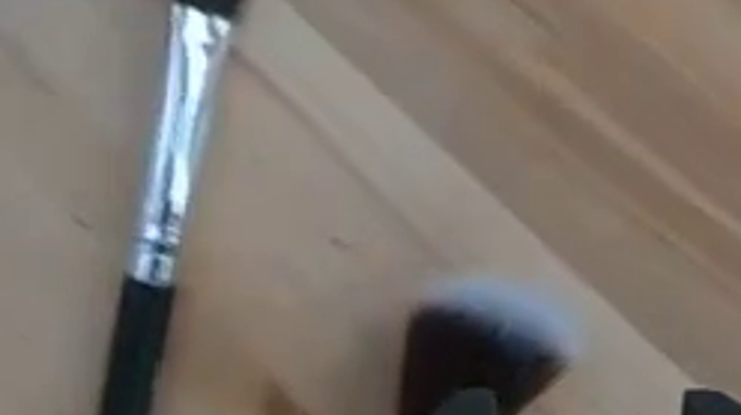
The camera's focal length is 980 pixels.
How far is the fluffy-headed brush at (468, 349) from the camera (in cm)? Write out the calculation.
True size ≈ 2.6 cm
Endpoints: (401, 356), (571, 340)
Size in pixels = √((571 - 401)² + (356 - 340)²) = 171 px
Depth = focal length · true size / size in pixels = 980 · 2.6 / 171 = 14.9 cm
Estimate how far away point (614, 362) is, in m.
0.151
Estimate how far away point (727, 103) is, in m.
0.148
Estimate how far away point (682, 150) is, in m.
0.149
